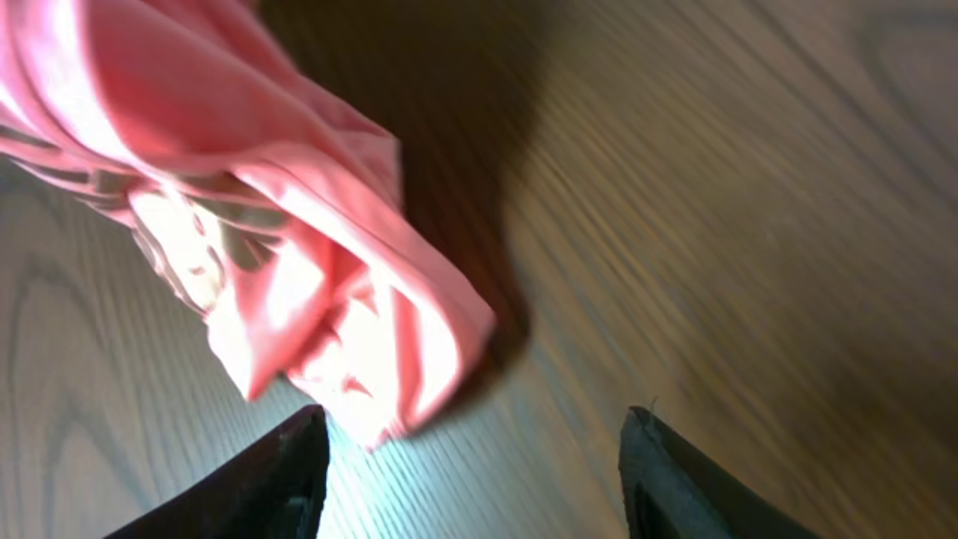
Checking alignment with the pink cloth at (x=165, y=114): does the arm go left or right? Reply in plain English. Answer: Going by the photo, left.
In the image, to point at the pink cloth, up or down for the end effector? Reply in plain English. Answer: Camera frame says up.
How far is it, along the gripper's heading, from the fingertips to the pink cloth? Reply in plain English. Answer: Roughly 3.4 inches.
